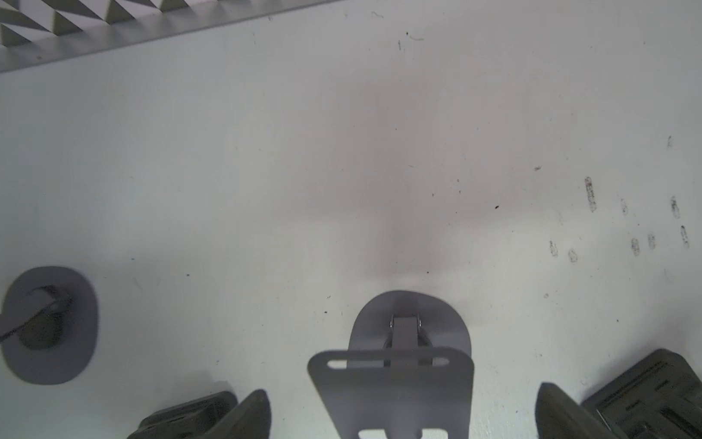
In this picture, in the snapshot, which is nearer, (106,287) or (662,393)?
(662,393)

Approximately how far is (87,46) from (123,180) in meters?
0.122

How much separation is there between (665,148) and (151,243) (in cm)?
36.7

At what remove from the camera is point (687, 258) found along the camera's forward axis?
154mm

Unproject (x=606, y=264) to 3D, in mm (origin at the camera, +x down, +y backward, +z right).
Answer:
(27, -165, 168)

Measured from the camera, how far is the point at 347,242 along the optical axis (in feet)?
0.674

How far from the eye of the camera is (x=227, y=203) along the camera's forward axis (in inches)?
9.04

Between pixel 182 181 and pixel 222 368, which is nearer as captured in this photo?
pixel 222 368

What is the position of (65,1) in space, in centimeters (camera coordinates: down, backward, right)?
(-14.9, -26.7, -20.7)

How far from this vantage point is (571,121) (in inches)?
7.28

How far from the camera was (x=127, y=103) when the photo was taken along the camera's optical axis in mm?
262

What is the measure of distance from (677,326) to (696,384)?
0.034m

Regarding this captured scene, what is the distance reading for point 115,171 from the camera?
0.253 metres

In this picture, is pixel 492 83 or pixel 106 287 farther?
pixel 106 287

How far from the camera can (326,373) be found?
0.322ft

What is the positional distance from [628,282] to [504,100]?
0.141 meters

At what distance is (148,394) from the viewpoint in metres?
0.220

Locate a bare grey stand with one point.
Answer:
(397, 424)
